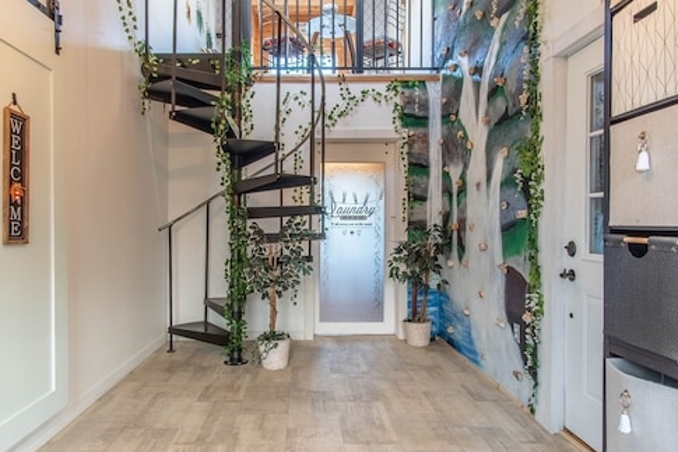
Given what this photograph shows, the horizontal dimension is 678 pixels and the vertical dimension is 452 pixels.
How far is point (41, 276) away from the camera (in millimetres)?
1968

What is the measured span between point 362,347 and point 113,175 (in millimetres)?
2660

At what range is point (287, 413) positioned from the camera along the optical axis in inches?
102

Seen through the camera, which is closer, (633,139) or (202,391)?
(633,139)

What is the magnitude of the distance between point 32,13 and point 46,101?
15.9 inches

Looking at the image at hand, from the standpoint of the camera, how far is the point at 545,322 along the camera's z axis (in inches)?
98.0

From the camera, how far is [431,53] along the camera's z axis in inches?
187

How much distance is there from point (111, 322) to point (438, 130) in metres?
3.44

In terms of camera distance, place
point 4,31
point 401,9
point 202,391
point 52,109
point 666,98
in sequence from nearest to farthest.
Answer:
1. point 666,98
2. point 4,31
3. point 52,109
4. point 202,391
5. point 401,9

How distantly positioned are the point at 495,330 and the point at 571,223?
3.62 ft

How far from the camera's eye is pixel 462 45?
149 inches

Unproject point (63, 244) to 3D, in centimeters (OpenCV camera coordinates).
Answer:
(-147, 10, 214)

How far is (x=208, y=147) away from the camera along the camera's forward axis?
4192 millimetres

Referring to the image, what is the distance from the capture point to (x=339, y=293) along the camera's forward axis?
14.8 ft

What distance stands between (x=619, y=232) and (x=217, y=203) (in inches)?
139

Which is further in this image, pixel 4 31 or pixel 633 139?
pixel 4 31

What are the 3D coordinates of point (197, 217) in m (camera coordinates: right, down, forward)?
(-1.45, -0.08, 4.22)

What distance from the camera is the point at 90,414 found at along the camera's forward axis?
2449 millimetres

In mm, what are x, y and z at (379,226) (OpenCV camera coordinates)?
(416, 3, 4567)

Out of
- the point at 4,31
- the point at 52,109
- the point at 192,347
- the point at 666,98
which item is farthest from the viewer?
the point at 192,347

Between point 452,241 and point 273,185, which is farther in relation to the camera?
point 452,241

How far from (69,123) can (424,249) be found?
10.1 ft

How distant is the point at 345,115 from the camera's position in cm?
435
